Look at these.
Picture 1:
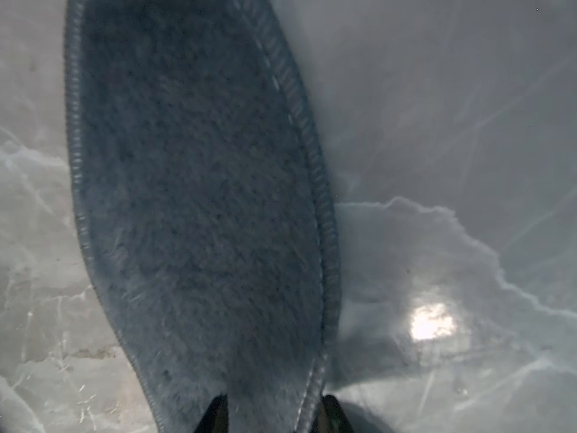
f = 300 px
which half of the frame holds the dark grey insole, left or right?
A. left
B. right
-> A.
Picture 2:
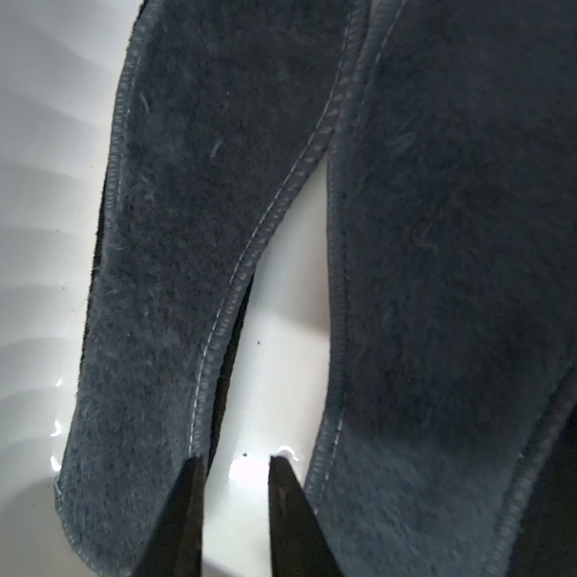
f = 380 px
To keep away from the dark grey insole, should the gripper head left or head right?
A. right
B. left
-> B.
